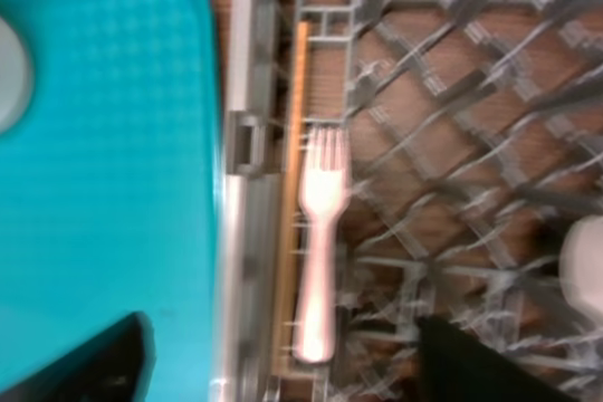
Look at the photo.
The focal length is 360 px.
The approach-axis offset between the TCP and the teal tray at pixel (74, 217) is 20 cm.
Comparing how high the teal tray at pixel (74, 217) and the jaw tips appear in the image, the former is higher.
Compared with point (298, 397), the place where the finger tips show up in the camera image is higher.
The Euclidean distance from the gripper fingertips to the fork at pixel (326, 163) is 13 cm.
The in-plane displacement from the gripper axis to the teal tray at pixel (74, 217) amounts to 18 cm left and 7 cm down.
